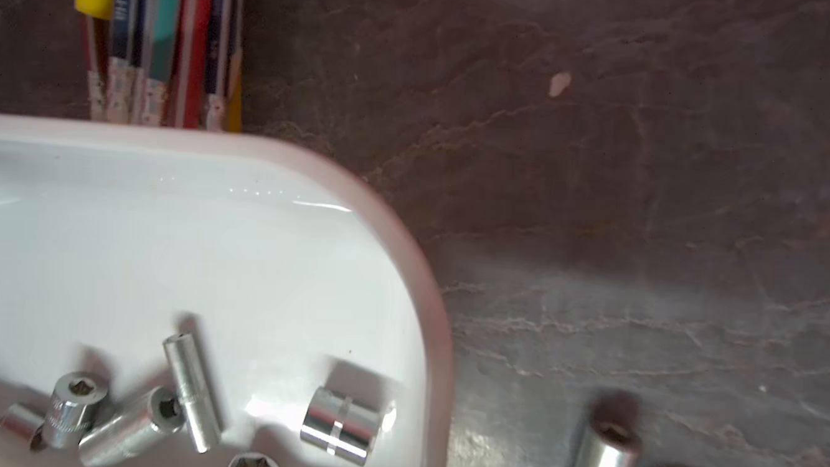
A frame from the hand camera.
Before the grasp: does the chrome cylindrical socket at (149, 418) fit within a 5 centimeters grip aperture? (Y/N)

Y

